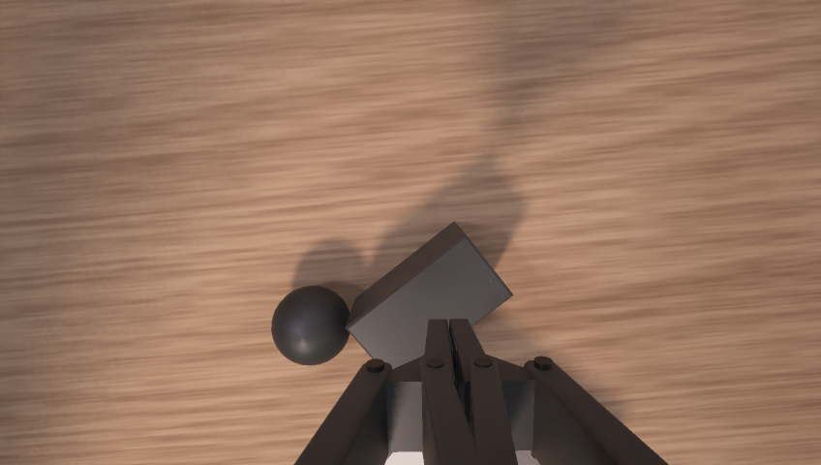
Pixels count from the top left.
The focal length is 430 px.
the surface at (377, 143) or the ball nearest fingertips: The ball.
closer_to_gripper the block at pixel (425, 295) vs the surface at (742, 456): The block at pixel (425, 295).
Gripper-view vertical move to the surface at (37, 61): Up.
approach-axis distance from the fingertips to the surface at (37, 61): 9.1 cm.
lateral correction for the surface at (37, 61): Left.
